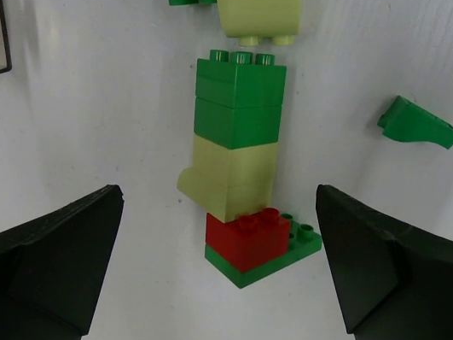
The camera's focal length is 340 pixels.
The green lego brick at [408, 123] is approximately 16mm in width.
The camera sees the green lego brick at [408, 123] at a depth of 164mm.
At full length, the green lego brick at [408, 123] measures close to 34mm.
